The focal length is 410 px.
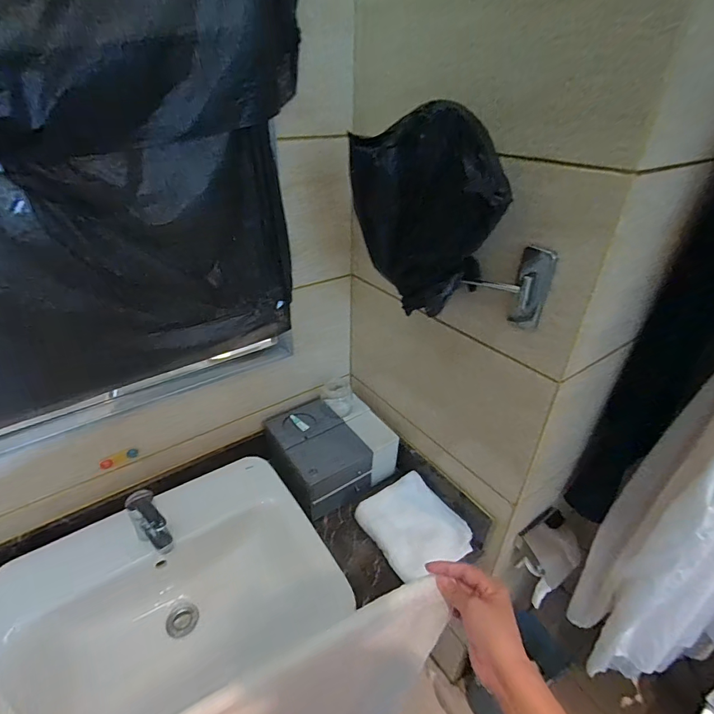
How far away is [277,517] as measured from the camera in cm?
84.9

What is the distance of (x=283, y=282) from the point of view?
0.850 meters

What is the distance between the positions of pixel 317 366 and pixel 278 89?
2.159 ft

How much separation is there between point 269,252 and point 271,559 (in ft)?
1.979

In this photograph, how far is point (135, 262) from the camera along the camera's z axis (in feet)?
2.225

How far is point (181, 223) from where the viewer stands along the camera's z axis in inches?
27.15

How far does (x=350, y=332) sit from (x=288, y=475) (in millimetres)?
405

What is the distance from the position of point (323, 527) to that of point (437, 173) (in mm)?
776

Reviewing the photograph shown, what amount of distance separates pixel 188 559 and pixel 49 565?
233mm

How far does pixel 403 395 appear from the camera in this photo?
39.67 inches

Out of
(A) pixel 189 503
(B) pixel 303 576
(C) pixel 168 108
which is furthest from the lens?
(A) pixel 189 503

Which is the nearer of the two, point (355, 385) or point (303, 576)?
point (303, 576)

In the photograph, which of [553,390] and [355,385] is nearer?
[553,390]

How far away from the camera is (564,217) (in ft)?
1.706

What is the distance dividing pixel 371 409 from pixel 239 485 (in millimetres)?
383

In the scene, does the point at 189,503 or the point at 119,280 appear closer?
the point at 119,280

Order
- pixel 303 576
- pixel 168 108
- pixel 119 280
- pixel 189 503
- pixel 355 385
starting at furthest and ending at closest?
1. pixel 355 385
2. pixel 189 503
3. pixel 303 576
4. pixel 119 280
5. pixel 168 108

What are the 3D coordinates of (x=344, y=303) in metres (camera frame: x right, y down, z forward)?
(-0.033, -0.145, 1.105)

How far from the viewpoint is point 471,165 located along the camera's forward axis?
1.626ft

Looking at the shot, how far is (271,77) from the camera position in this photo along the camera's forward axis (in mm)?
653

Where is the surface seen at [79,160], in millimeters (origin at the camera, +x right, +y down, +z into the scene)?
(-386, -274, 565)

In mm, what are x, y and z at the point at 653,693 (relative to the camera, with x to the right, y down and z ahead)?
(873, 992, 1196)

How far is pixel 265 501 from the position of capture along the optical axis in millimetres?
879
